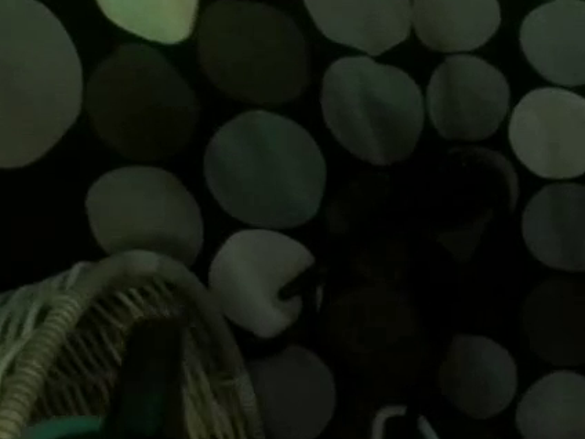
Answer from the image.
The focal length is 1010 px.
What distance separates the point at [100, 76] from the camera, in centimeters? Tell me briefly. Along the camera's viewing axis, the point at [100, 76] is 45.8 centimeters out.
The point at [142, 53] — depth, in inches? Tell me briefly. The estimated depth of the point at [142, 53] from the camera is 18.1 inches.
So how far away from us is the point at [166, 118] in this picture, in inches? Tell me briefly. The z-distance from the camera to the point at [166, 118] is 18.0 inches.
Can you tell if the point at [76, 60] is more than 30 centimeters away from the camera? yes
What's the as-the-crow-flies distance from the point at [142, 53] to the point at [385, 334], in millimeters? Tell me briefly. The 3D distance between the point at [142, 53] and the point at [385, 334] comes to 169 millimeters.
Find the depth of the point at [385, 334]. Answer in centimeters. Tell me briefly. Looking through the camera, the point at [385, 334] is about 46.3 centimeters away.
